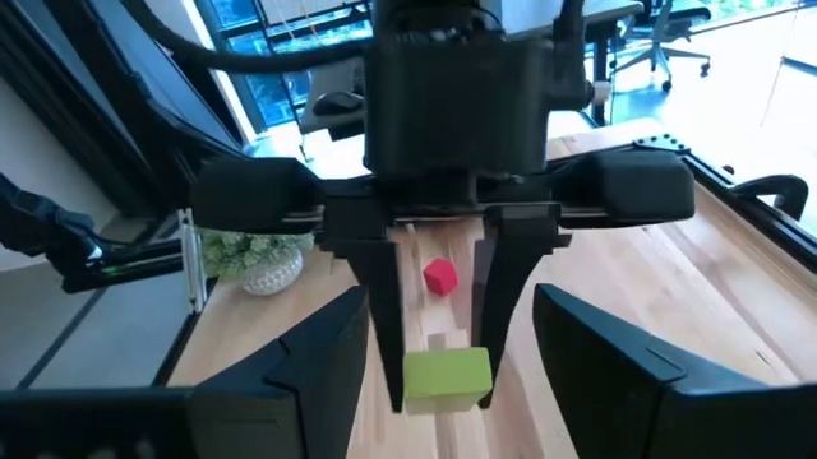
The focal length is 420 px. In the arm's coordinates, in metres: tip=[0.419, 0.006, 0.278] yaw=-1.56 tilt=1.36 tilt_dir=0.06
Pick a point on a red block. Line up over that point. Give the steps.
Red block: pixel (438, 273)
Where the gripper would land: (477, 397)
Gap right in the picture ≈ -0.037 m
Gap up in the picture ≈ 0.321 m
Picture right, in the arm's axes = (cos(yaw), sin(yaw)) = (cos(-1.56), sin(-1.56)) = (0.011, -1.000)
Picture up, in the arm's axes = (-sin(yaw), cos(yaw)) = (1.000, 0.011)
Move = gap right × picture right + gap up × picture up = -0.037 × (0.011, -1.000) + 0.321 × (1.000, 0.011) = (0.321, 0.041) m
Goal = tip + move = (0.419, 0.006) + (0.321, 0.041) = (0.740, 0.047) m
Length of the move = √(0.321² + 0.041²) = 0.324 m
Lined up before the move (within 0.02 m)? 0.324 ≥ 0.02, so no
